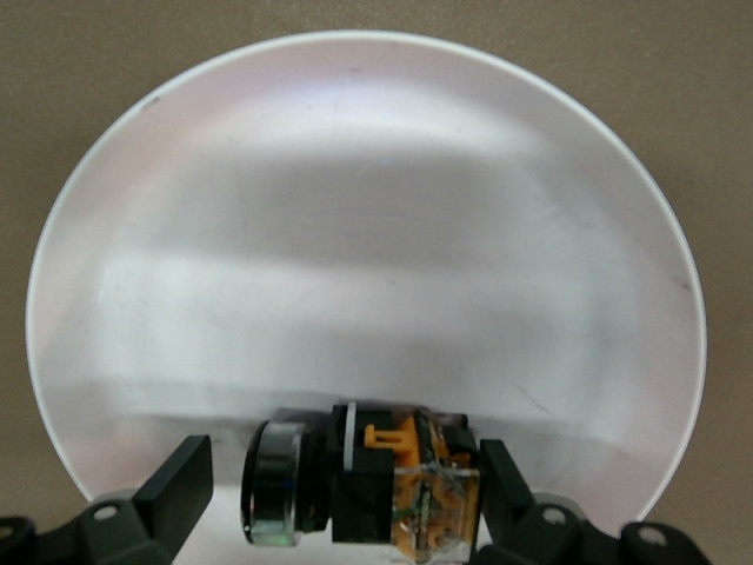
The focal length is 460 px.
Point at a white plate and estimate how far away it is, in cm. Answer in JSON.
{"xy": [327, 218], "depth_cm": 12.8}
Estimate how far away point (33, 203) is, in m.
0.132
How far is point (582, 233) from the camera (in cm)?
12.4
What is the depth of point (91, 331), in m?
0.135
